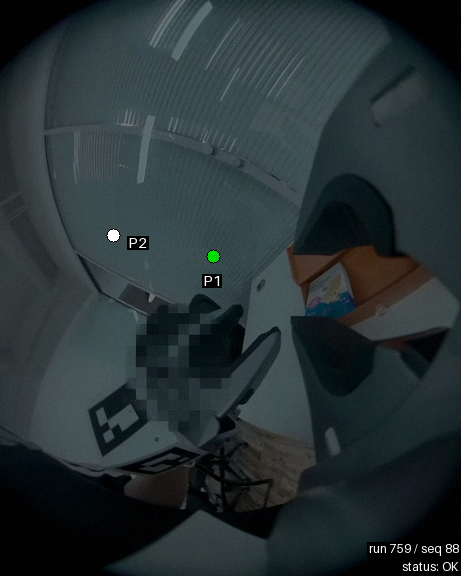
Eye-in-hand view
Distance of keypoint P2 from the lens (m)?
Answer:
Approximately 0.723 metres
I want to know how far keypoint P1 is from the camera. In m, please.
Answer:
Approximately 0.704 metres
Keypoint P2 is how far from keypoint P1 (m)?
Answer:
Approximately 0.716 metres
